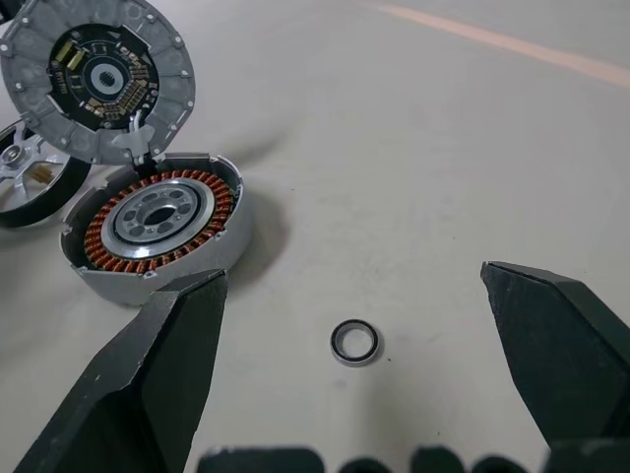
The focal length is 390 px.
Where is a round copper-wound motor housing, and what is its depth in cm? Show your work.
Pixel: (116, 246)
Opposite edges: (69, 261), (245, 190)
Size in pixels = sqrt((245 - 69)**2 + (261 - 190)**2) = 190 px
Real size ~ 9.3 cm
Distance from the camera = focal length * real size / size in pixels = 390 * 9.3 / 190 = 19.1 cm
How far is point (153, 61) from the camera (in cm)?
22.1
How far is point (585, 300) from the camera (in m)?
0.07
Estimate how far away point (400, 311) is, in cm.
17.2
